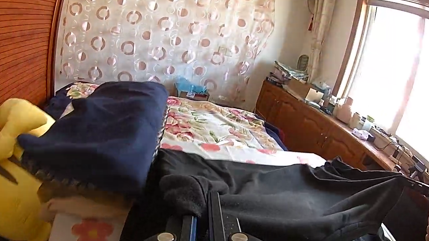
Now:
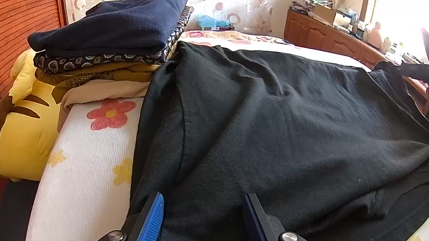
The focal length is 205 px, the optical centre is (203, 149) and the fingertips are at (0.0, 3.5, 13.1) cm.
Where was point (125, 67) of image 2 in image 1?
[106, 194]
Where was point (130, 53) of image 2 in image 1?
[113, 191]
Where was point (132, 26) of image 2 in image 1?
[115, 172]
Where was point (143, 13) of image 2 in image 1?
[125, 153]
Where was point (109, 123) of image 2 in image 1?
out of view
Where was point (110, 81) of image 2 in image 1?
[92, 201]
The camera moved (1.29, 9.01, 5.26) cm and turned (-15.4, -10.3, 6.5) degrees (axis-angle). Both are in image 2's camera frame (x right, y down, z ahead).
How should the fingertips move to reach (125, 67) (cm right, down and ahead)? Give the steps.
In image 1: (106, 194)
Lens distortion: too large to triangulate
Depth by eye ~ 20.0 cm
Right of the camera ~ -8.6 cm
Down from the camera ~ -9.0 cm
Offset = (right, down, depth) - fingertips = (-8.6, -9.0, 20.0) - (0.0, 3.5, 13.1) = (-8.6, -12.5, 6.9) cm
If I closed now, would that point be between the fingertips? no
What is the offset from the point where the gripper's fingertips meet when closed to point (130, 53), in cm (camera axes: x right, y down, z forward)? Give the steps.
In image 1: (113, 191)
Lens distortion: too large to triangulate
Depth by eye ~ 17.4 cm
Right of the camera ~ -7.1 cm
Down from the camera ~ -9.3 cm
Offset = (right, down, depth) - fingertips = (-7.1, -9.3, 17.4) - (0.0, 3.5, 13.1) = (-7.1, -12.8, 4.3) cm
If I closed now, would that point be between the fingertips? no
